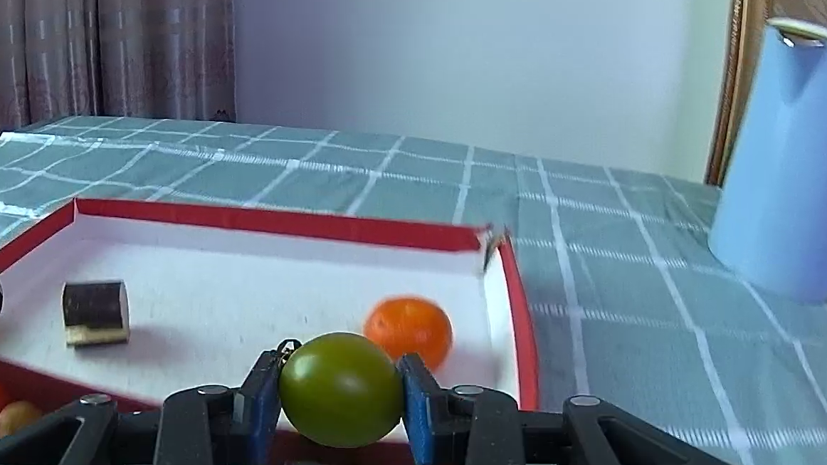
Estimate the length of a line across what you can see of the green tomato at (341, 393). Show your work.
Real span ≈ 2.9 cm
Edges: (318, 337), (363, 446)
Apparent span = √((363 − 318)² + (446 − 337)²) = 118 px
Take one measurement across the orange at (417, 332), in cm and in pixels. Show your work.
Real span ≈ 4.4 cm
Edges: (366, 319), (452, 341)
Apparent span = √((452 − 366)² + (341 − 319)²) = 89 px
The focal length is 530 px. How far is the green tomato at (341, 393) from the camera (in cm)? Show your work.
Distance from the camera = focal length × real span / apparent span = 530 × 2.9 / 118 = 13.0 cm
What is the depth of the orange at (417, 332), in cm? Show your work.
Distance from the camera = focal length × real span / apparent span = 530 × 4.4 / 89 = 26.2 cm
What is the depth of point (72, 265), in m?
0.35
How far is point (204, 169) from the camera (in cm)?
55.3
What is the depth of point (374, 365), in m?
0.12
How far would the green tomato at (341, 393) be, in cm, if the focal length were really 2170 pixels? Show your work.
Distance from the camera = focal length × real span / apparent span = 2170 × 2.9 / 118 = 53.3 cm
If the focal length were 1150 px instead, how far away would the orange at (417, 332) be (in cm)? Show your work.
Distance from the camera = focal length × real span / apparent span = 1150 × 4.4 / 89 = 56.9 cm
